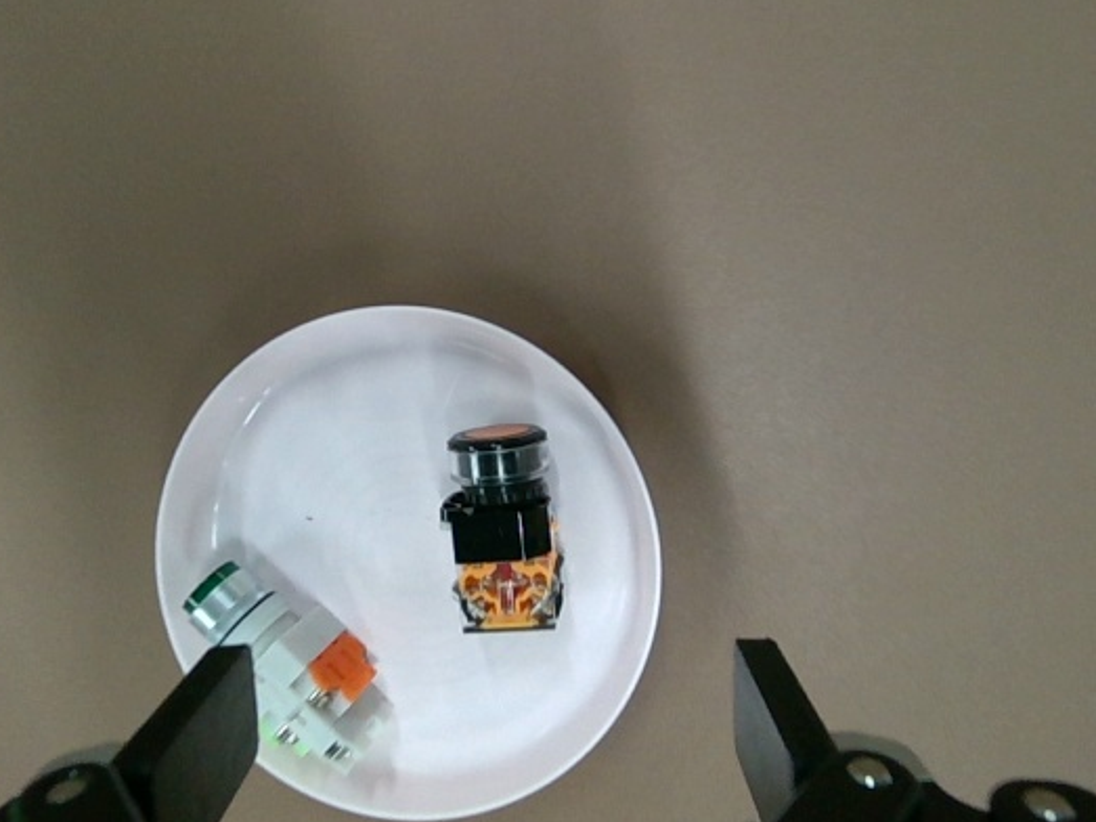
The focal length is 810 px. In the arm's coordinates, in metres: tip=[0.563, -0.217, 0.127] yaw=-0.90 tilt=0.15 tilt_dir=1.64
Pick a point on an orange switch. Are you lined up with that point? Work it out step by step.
Orange switch: pixel (503, 529)
Where the gripper would land: (554, 523)
Offset right in the image ~ -0.017 m
Offset up in the image ~ -0.001 m
Image right, in the arm's axes = (cos(yaw), sin(yaw)) = (cos(-0.90), sin(-0.90)) = (0.622, -0.783)
Image up, in the arm's axes = (-sin(yaw), cos(yaw)) = (0.783, 0.622)
Move = offset right * image right + offset up * image up = -0.017 * (0.622, -0.783) + (-0.001) * (0.783, 0.622) = (-0.011, 0.013) m
New position = tip + move = (0.563, -0.217) + (-0.011, 0.013) = (0.552, -0.204) m
Length of the move = sqrt((-0.011)**2 + 0.013**2) = 0.017 m
Lined up (within 0.02 m)? 0.017 < 0.02, so yes
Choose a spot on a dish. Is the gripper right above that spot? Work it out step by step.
Dish: pixel (239, 443)
Where the gripper would land: (554, 523)
Offset right in the image ~ -0.121 m
Offset up in the image ~ 0.026 m
Image right, in the arm's axes = (cos(yaw), sin(yaw)) = (cos(-0.90), sin(-0.90)) = (0.622, -0.783)
Image up, in the arm's axes = (-sin(yaw), cos(yaw)) = (0.783, 0.622)
Move = offset right * image right + offset up * image up = -0.121 * (0.622, -0.783) + 0.026 * (0.783, 0.622) = (-0.055, 0.111) m
New position = tip + move = (0.563, -0.217) + (-0.055, 0.111) = (0.508, -0.106) m
Length of the move = sqrt((-0.055)**2 + 0.111**2) = 0.124 m
Lined up (within 0.02 m)? 0.124 >= 0.02, so no
